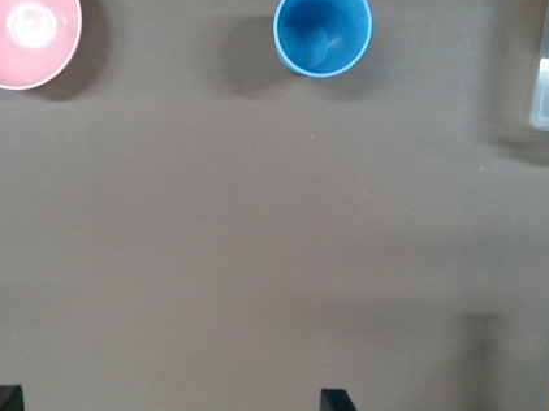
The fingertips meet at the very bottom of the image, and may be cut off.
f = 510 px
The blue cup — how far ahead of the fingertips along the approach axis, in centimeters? Approximately 35.0 centimeters
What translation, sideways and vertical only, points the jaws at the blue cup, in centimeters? 12.5 centimeters to the right, 21.8 centimeters up
